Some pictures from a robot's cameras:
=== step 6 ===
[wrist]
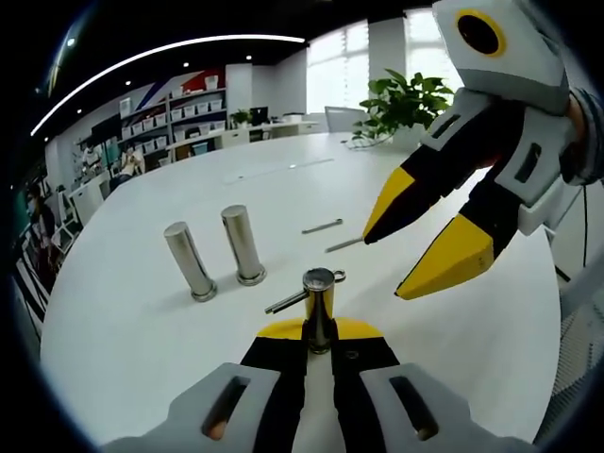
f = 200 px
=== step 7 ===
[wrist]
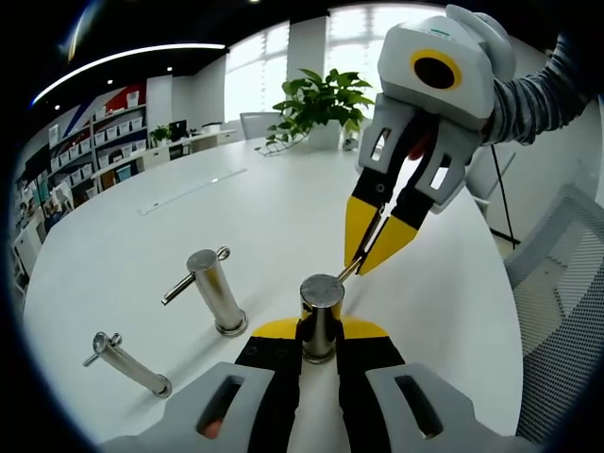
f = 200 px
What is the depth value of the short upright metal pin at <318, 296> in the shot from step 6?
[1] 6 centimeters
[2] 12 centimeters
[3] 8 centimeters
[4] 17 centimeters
3
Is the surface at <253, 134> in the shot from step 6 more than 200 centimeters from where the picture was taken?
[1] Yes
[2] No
1
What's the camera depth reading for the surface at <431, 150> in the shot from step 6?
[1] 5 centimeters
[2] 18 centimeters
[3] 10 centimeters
3
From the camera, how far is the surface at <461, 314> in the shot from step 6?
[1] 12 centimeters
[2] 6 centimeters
1
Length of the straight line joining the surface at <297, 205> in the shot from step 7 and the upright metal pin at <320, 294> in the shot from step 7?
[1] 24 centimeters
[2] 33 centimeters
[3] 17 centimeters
1
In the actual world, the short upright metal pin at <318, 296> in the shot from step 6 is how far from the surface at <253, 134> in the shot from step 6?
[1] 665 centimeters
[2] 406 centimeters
2
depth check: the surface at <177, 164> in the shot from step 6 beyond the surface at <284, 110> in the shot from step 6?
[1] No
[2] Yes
1
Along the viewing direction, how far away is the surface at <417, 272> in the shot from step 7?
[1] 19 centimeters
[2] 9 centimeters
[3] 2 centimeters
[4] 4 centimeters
1
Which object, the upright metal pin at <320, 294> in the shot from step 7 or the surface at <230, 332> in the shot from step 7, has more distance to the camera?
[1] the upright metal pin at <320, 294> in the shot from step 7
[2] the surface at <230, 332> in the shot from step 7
2
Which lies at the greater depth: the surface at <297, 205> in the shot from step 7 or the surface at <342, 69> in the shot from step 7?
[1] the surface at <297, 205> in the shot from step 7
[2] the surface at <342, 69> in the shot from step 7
2
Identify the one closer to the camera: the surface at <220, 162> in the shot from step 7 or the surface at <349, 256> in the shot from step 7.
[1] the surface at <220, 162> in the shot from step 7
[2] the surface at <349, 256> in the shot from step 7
2
